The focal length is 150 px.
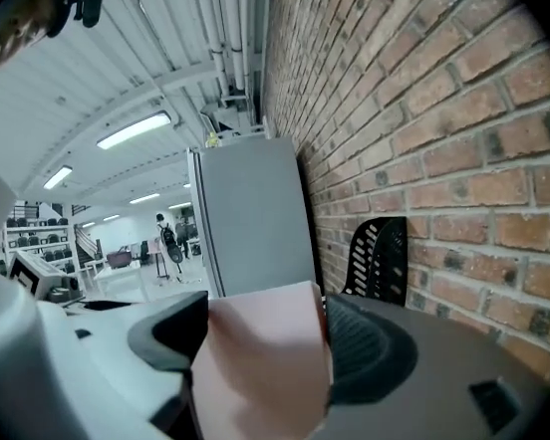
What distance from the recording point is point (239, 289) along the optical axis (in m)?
0.710

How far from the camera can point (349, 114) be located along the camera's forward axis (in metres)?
0.375

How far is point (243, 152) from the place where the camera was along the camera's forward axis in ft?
2.303

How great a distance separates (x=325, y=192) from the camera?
0.655m

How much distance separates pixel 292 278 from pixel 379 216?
52.8 cm

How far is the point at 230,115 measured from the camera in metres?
1.728

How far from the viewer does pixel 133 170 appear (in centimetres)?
269.5

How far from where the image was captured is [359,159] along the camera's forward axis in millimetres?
397

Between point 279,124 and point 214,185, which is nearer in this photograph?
point 214,185

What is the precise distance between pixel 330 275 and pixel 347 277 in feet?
1.393

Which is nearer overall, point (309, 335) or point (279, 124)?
point (309, 335)

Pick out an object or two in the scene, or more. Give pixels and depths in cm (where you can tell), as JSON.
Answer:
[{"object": "folder", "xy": [261, 376]}, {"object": "file holder", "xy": [381, 257], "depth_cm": 27.7}]

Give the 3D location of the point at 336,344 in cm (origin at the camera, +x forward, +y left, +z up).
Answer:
(8.4, -4.4, -8.7)

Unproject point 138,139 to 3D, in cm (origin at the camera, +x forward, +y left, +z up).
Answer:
(193.0, 243.6, 147.9)

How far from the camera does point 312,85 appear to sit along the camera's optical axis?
19.56 inches

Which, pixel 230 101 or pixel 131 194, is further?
pixel 131 194

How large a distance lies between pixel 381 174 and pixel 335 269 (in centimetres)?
49.0

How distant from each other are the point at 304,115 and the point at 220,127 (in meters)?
1.531
